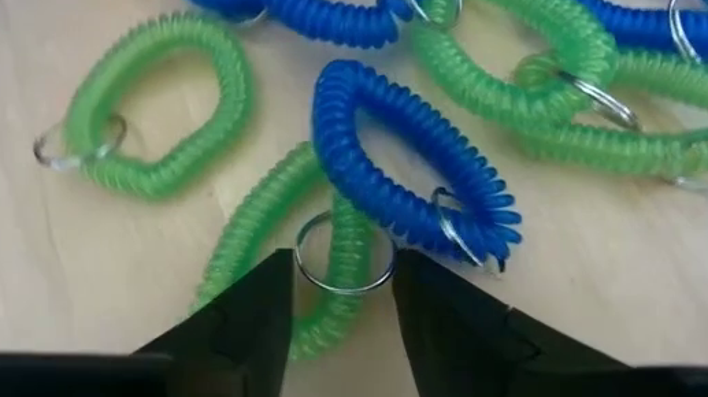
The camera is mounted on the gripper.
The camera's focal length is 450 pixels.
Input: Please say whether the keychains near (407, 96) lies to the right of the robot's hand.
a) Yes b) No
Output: a
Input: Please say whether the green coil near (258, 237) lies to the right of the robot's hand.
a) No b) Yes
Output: a
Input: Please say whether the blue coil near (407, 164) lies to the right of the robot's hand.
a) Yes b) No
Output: a
